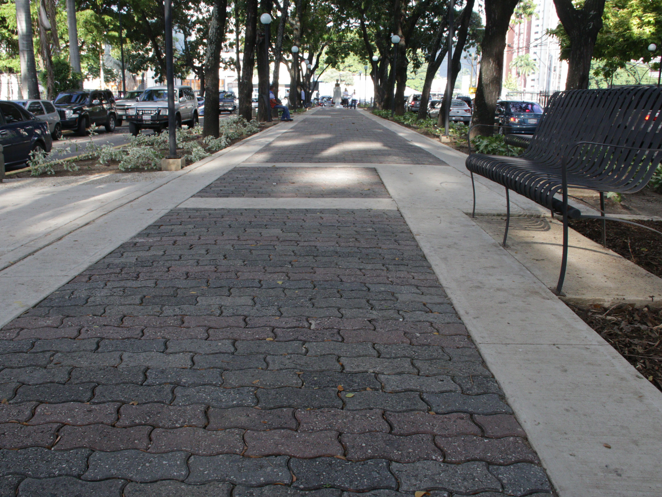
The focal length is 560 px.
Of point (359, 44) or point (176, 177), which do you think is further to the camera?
point (359, 44)

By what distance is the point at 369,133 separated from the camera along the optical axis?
2107 cm

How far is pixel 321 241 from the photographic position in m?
5.57

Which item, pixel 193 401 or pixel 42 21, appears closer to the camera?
pixel 193 401

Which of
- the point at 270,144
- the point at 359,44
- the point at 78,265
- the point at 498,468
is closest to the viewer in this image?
the point at 498,468

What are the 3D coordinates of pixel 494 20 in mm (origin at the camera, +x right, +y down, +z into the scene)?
(4540, -6350, 15704)

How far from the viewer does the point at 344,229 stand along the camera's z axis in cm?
608

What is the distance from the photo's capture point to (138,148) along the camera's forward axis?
11.6m

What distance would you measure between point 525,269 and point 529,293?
620 mm

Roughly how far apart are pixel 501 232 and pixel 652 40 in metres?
31.9

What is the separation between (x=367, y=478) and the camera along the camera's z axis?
86.2 inches

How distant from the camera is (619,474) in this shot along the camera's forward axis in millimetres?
2217

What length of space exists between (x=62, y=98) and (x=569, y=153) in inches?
922

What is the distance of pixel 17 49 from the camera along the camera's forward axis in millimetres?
47985

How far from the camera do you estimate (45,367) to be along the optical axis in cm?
304

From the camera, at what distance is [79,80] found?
3037 cm

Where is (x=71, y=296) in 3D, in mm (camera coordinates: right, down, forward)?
(-1892, 348, 4092)

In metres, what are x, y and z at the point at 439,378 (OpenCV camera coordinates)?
(0.57, 0.68, 2.96)

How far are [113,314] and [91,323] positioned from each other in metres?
0.17

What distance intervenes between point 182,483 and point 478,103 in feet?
51.4

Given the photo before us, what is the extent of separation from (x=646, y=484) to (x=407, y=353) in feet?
4.43

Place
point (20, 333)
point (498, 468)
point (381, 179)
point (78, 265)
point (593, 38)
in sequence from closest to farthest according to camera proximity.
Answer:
1. point (498, 468)
2. point (20, 333)
3. point (78, 265)
4. point (381, 179)
5. point (593, 38)

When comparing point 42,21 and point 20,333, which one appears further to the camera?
point 42,21
